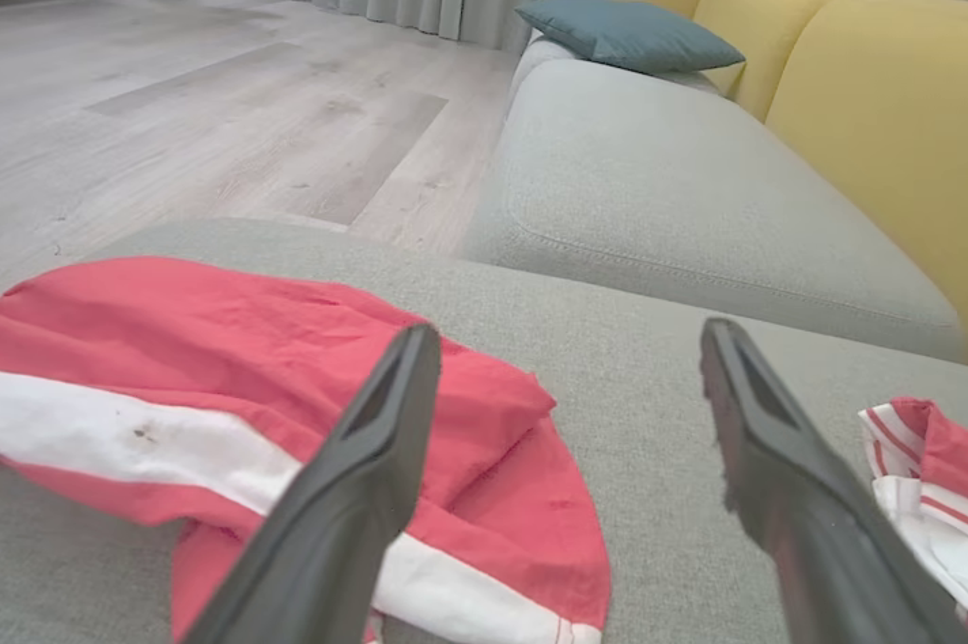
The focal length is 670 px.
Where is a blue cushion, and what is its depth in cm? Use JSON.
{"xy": [634, 33], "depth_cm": 169.5}
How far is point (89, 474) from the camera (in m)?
0.202
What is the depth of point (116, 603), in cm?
21.0
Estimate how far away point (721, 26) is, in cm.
223.2
